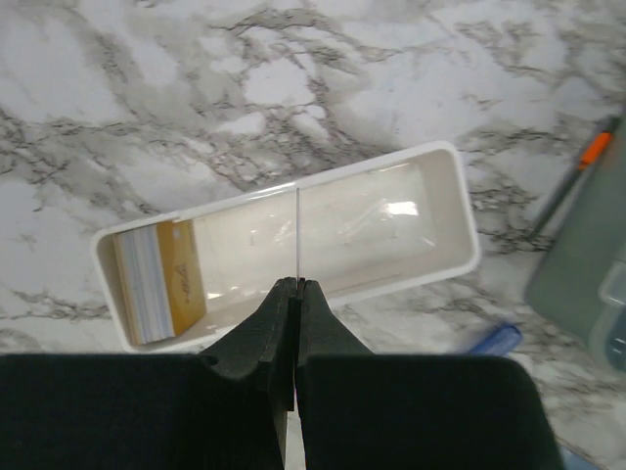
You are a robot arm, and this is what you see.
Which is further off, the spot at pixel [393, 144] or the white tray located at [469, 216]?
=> spot at pixel [393, 144]
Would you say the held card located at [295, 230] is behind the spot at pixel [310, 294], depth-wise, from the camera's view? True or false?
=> True
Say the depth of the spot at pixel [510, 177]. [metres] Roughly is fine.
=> 0.34
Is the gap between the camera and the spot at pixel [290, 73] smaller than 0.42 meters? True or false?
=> True
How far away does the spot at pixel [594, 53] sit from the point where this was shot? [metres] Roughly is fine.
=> 0.33
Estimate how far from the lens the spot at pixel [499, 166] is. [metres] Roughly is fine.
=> 0.33
